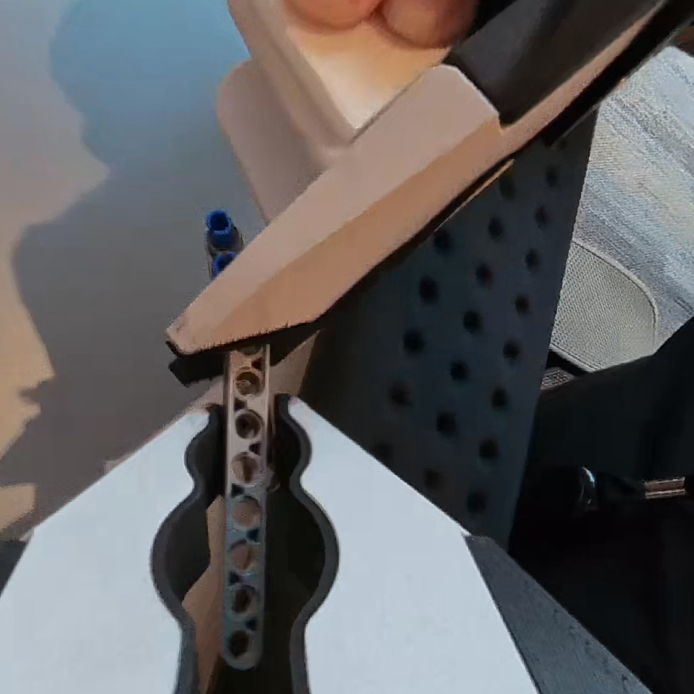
From where the picture was taken, the spot at pixel <99, 221> is about 21.3 cm away.
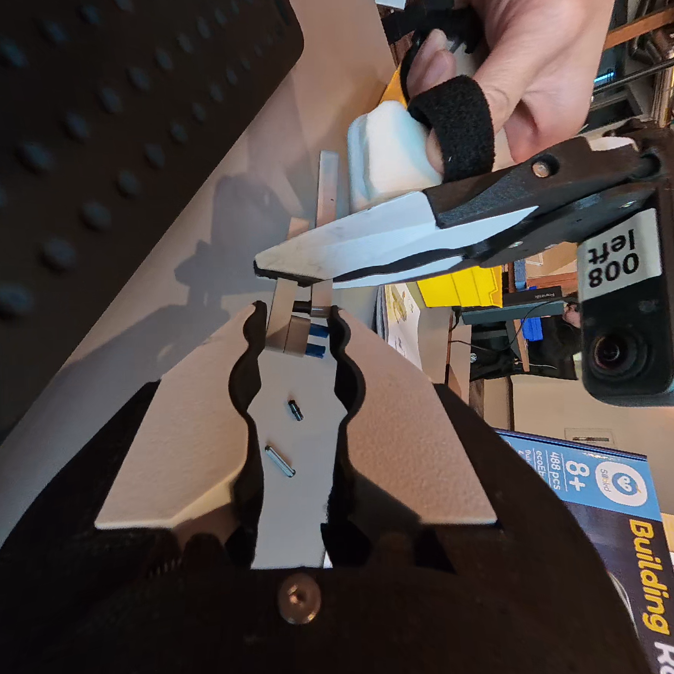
From where the picture was taken, the blue pins at pixel <316, 351> is about 14.4 cm away.
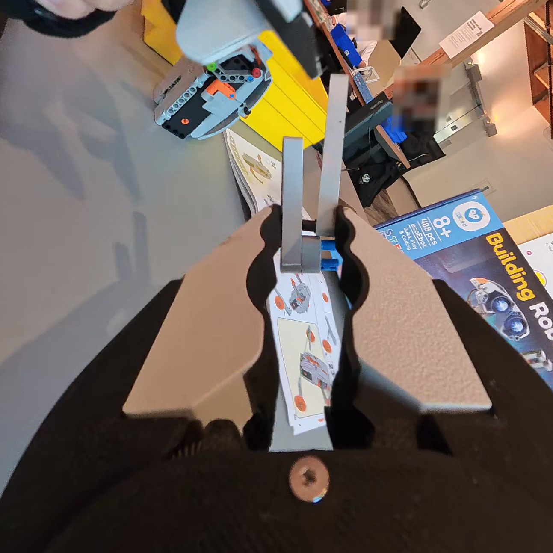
From where the picture was taken, the grey beam assembly at pixel <291, 184> is about 13.3 cm away.
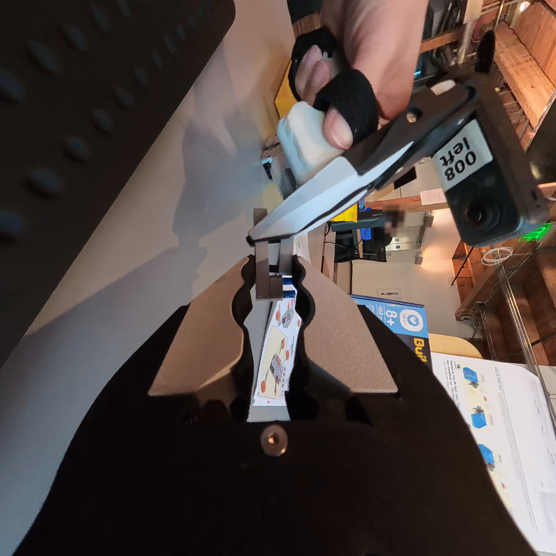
From where the picture was taken, the open booklet at pixel <276, 361> is about 33.6 cm away.
